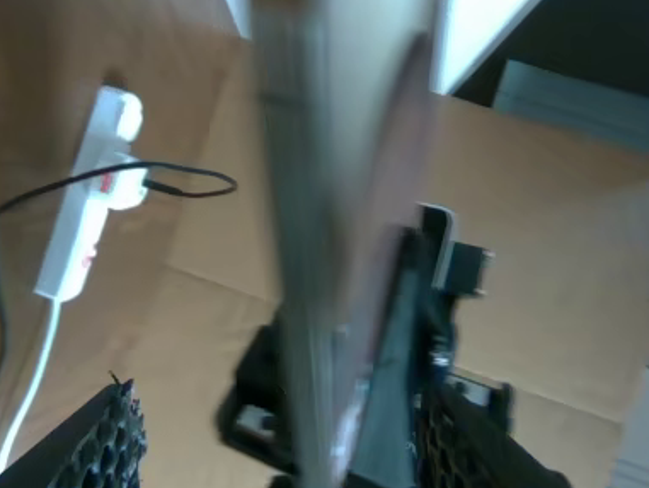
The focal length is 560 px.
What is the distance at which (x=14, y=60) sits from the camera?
0.348 m

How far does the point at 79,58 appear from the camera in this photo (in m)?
0.429

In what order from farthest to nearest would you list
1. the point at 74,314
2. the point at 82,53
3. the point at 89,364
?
the point at 89,364 > the point at 74,314 > the point at 82,53

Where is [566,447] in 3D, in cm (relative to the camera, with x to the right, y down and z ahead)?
(36.9, 31.2, 90.2)

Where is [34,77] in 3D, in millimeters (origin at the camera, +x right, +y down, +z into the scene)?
(-211, -121, 379)

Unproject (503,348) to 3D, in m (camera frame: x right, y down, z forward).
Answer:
(0.276, 0.162, 0.901)

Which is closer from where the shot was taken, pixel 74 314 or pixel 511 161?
pixel 74 314

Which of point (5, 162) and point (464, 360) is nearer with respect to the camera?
point (5, 162)

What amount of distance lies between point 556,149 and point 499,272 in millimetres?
213

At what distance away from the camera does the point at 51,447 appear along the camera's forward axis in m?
0.069

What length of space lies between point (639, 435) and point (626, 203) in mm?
2634

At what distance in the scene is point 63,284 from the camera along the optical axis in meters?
0.494

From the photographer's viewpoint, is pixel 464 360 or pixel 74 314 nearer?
pixel 74 314

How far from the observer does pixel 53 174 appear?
45.2cm

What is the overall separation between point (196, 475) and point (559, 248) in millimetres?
697

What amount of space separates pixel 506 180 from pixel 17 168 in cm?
72.5

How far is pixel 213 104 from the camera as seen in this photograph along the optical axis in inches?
35.72

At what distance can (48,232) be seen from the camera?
48.0cm

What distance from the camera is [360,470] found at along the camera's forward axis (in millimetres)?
184

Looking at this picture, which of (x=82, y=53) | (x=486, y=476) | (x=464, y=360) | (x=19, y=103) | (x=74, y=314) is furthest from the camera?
(x=464, y=360)

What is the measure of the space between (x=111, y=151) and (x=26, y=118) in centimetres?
10.1

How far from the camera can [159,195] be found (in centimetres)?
77.4

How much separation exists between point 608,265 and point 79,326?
777 mm
